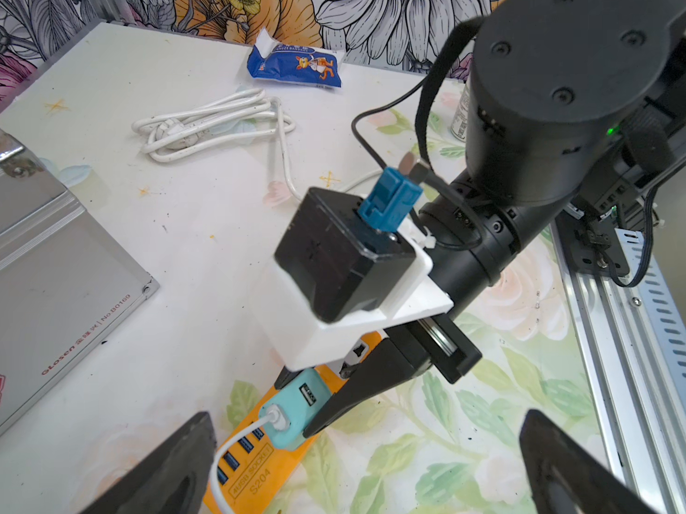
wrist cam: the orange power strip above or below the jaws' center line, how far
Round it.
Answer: Down 5 inches.
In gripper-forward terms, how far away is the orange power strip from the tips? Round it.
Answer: Approximately 3 inches.
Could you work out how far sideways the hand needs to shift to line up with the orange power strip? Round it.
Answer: Left 3 inches.
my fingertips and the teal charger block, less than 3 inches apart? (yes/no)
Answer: No.
